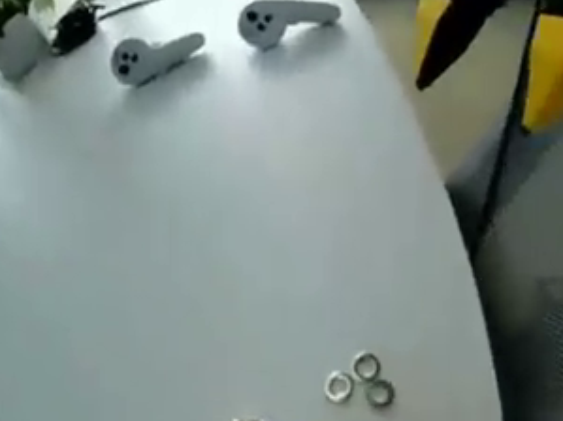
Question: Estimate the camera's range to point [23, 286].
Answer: about 13.4 inches

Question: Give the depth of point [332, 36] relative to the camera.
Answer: about 18.3 inches

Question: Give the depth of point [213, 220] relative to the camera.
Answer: about 13.1 inches

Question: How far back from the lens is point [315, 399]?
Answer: about 9.1 inches

